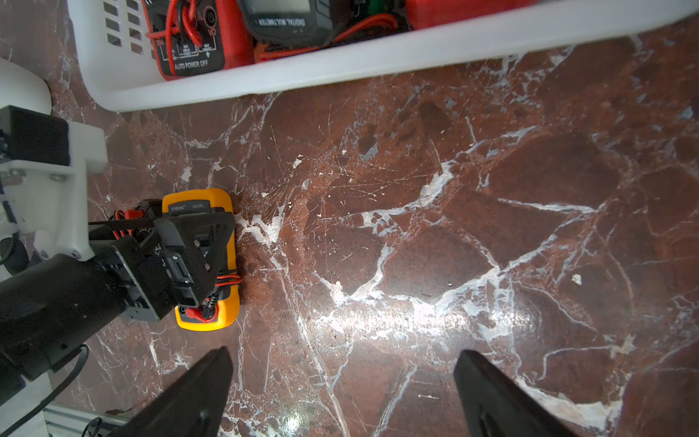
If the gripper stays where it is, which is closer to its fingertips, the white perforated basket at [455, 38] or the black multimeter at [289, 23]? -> white perforated basket
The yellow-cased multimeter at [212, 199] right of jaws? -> no
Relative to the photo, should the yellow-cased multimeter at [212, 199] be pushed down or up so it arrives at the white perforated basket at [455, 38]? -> up
